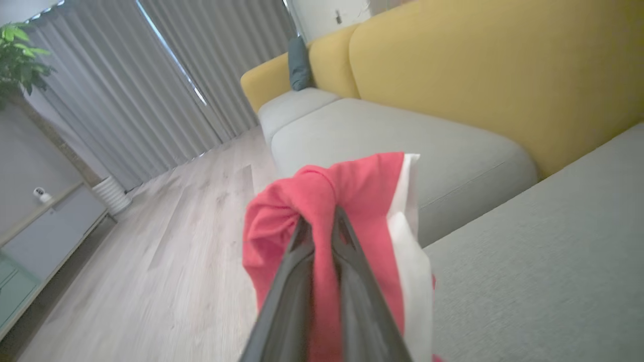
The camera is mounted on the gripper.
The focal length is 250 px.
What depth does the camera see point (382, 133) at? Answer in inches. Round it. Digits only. 32
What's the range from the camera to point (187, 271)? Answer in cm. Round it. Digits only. 128
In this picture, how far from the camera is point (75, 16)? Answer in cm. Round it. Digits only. 247
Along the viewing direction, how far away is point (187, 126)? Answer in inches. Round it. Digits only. 128
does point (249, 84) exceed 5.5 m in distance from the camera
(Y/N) N
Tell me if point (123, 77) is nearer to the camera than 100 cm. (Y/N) N
